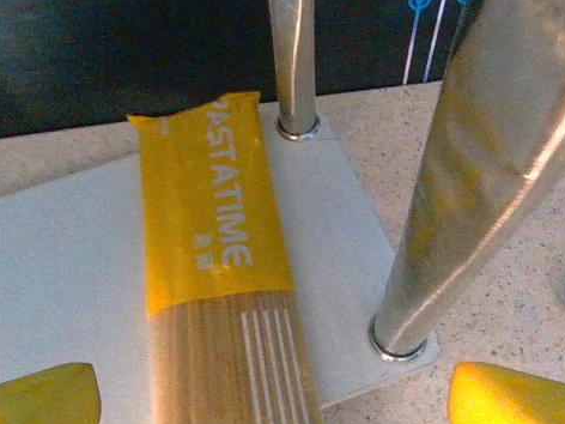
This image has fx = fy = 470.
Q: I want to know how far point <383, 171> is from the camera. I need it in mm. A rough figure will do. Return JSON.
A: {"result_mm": 386}
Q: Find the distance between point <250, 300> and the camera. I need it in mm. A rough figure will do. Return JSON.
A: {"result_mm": 243}
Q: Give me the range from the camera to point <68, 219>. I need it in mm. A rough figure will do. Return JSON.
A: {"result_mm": 307}
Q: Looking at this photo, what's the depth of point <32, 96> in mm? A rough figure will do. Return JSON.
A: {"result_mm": 400}
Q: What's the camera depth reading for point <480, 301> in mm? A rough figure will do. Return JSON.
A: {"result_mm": 328}
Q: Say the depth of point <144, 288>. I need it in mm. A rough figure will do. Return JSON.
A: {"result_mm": 277}
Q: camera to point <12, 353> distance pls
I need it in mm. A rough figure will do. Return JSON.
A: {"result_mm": 264}
